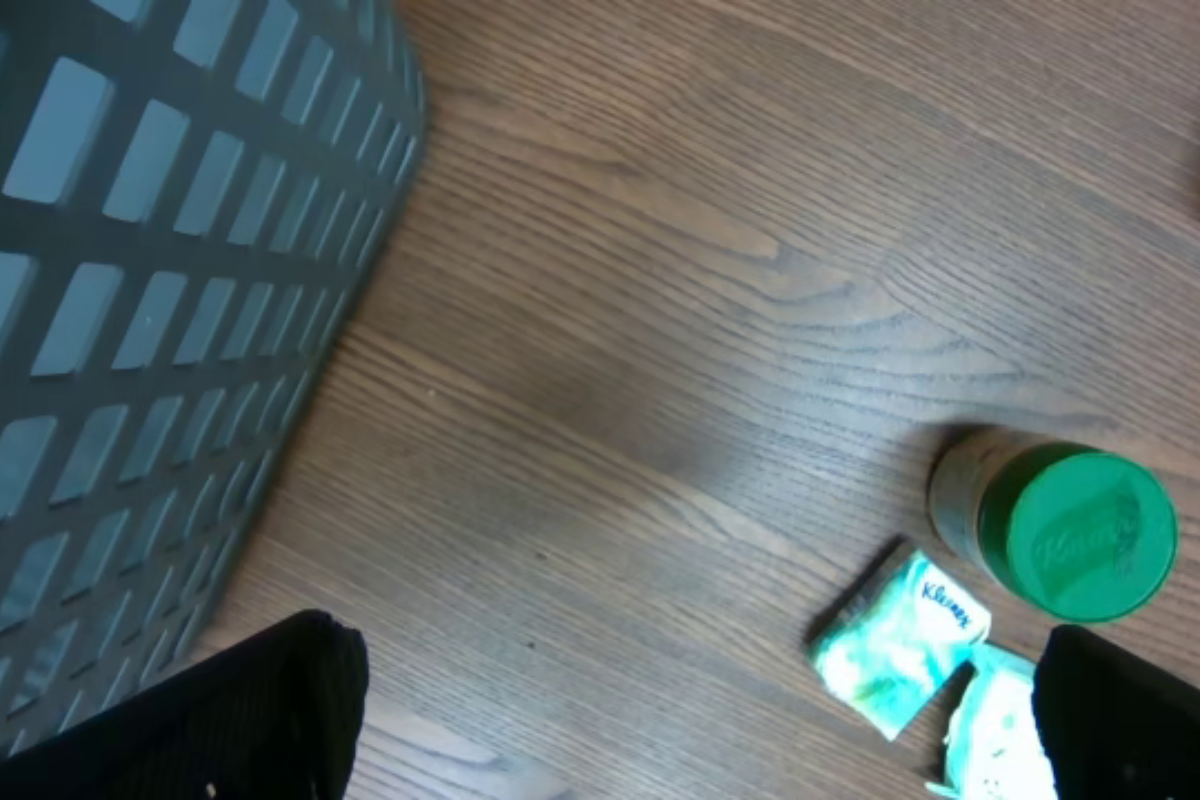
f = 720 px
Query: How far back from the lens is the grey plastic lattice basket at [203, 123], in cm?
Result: 16.2 centimetres
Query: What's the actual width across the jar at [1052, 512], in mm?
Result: 61 millimetres
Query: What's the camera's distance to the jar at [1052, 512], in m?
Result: 0.265 metres
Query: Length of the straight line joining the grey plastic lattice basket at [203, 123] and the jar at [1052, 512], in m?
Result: 0.284 metres
